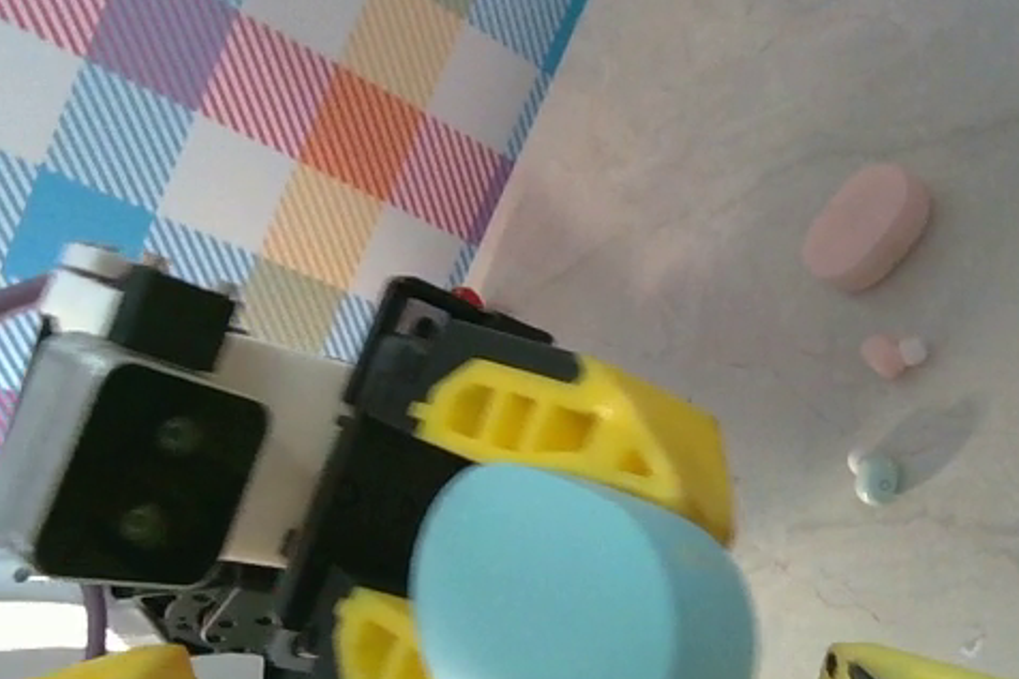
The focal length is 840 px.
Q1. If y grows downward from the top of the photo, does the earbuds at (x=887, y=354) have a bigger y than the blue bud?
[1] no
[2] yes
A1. 1

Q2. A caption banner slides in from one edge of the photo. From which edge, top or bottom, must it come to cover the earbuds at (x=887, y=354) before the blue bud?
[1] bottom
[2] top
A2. 2

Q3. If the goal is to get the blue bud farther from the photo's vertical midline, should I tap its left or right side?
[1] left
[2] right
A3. 1

